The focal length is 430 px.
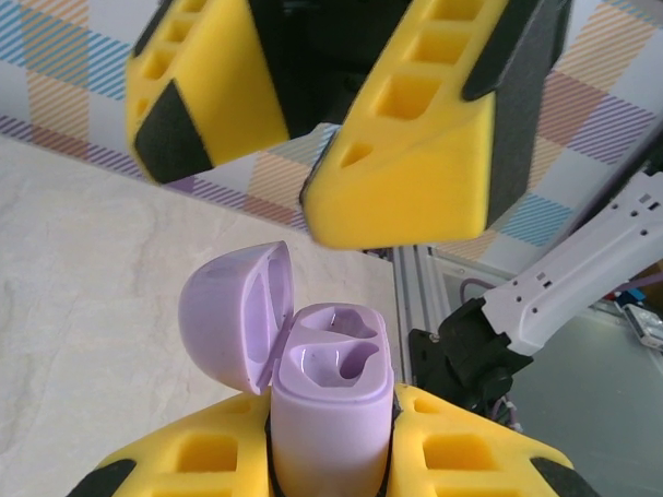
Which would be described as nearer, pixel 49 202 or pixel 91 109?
pixel 49 202

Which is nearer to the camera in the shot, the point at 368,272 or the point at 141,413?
the point at 141,413

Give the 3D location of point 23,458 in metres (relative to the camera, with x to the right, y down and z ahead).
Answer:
(-0.247, 0.169, 0.337)

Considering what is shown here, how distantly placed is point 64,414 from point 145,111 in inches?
14.47

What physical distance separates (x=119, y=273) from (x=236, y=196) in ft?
0.904

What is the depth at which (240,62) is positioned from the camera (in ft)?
0.433

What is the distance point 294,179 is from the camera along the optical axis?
712mm

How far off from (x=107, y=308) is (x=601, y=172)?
28.64 inches

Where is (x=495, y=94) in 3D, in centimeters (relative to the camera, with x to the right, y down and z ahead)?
(2.8, -2.7, 7.5)

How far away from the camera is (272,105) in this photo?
0.149m

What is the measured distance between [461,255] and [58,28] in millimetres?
721

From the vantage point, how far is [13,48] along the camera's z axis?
1.977 feet

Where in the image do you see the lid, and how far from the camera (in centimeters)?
[231, 317], 7.0 centimeters

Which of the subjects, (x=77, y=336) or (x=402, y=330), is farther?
(x=402, y=330)

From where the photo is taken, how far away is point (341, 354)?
7.6 cm

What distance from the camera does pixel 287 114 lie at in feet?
0.516

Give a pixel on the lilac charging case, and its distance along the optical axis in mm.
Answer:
(332, 411), 61 mm

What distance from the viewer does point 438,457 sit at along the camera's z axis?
6.8 centimetres

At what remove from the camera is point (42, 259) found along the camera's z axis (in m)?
0.478
